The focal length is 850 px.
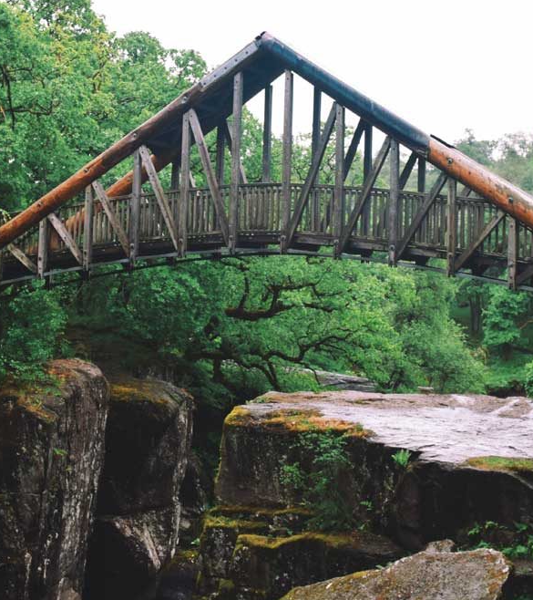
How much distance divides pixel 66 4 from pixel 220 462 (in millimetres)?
22824

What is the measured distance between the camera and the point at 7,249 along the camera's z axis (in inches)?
683

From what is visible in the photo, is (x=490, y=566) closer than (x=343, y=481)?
Yes

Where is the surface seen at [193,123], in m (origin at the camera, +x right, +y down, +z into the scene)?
(-1.41, -3.40, 16.25)

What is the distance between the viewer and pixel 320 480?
11136mm

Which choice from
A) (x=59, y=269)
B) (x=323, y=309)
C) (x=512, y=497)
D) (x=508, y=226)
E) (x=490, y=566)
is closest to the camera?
(x=490, y=566)

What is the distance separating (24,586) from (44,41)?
13568 millimetres

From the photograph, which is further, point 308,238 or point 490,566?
point 308,238

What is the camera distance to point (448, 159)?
1317 cm

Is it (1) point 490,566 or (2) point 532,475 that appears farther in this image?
(2) point 532,475

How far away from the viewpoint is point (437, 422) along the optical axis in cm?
1286

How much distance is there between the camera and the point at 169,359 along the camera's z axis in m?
21.0

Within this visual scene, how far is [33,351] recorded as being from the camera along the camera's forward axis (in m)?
16.3

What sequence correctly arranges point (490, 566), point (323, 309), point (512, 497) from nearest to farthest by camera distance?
point (490, 566) → point (512, 497) → point (323, 309)

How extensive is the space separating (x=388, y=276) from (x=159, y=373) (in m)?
7.50

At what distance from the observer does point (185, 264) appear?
1971 cm

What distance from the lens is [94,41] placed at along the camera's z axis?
2818 centimetres

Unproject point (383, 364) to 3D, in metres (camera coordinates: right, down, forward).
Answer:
(3.31, 1.82, 24.09)

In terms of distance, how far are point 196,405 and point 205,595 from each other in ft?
36.0

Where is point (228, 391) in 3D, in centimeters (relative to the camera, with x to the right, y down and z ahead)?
(-99, 237, 2229)

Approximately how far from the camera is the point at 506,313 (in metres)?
40.7

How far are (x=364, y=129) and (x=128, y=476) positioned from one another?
29.4 feet

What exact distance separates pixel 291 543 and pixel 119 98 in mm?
16933
